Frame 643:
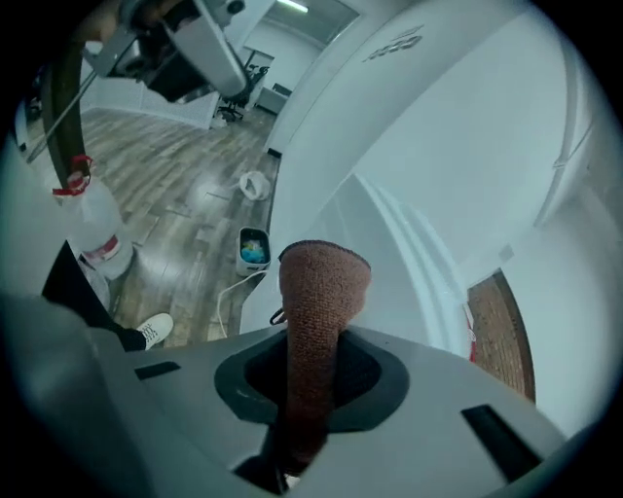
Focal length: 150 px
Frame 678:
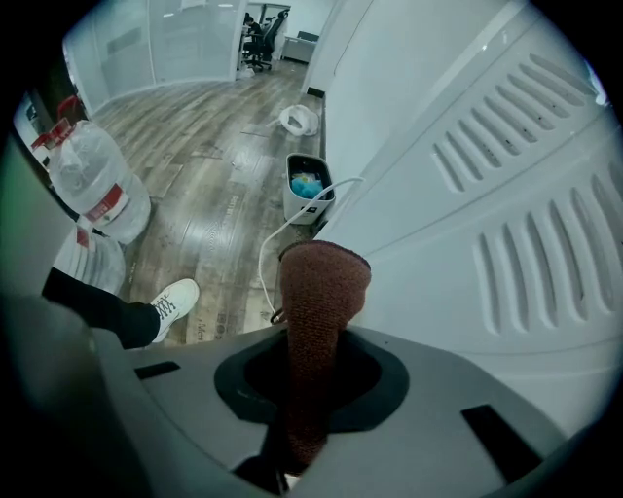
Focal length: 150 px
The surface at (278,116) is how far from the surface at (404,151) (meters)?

1.154

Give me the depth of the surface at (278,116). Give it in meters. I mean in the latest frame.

0.906

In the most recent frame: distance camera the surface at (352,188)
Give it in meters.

0.405

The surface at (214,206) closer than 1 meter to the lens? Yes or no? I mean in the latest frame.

Yes

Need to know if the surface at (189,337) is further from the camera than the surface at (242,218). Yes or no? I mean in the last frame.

No

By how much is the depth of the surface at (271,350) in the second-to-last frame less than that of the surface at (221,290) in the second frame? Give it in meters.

0.385

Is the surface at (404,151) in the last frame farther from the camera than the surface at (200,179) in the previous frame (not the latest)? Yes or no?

No

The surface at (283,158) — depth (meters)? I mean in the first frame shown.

1.606

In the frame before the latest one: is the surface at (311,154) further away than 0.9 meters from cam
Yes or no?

No

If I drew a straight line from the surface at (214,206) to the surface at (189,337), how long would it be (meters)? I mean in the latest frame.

0.510

